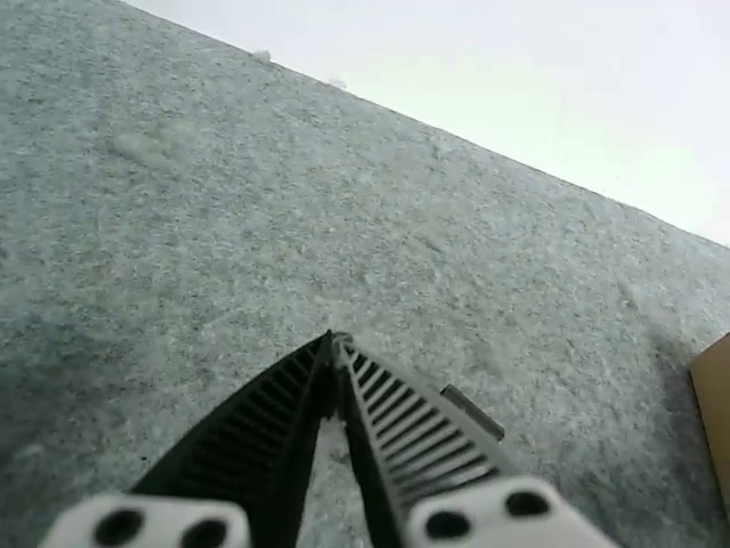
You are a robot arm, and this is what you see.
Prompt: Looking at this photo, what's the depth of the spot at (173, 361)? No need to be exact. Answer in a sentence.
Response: It's roughly 202 millimeters from the lens.

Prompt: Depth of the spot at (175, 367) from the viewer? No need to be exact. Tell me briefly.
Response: Close to 200 millimeters.

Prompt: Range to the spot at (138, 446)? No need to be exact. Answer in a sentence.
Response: I'd say 177 millimeters.

